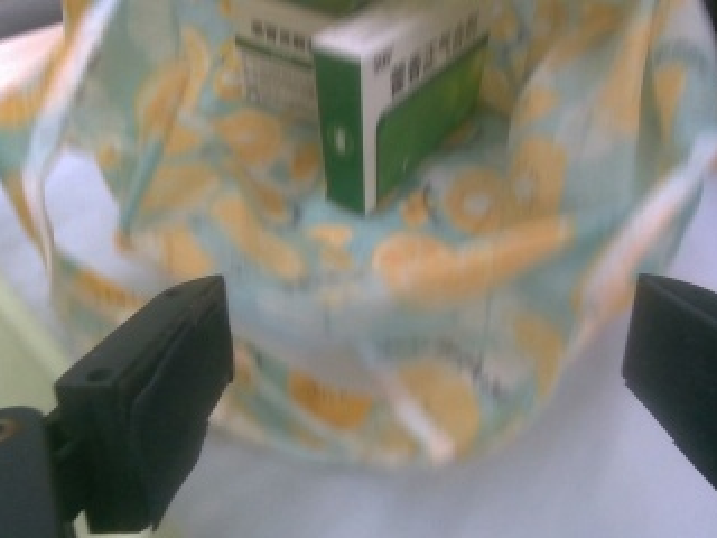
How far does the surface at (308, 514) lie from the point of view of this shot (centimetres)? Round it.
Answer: 19
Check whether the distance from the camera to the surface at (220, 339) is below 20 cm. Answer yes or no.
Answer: Yes
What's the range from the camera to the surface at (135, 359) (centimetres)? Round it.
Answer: 7
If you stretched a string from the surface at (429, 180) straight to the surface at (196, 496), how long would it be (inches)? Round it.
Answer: 8
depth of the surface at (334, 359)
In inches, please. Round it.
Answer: 8
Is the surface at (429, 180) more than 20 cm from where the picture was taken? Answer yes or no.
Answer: Yes
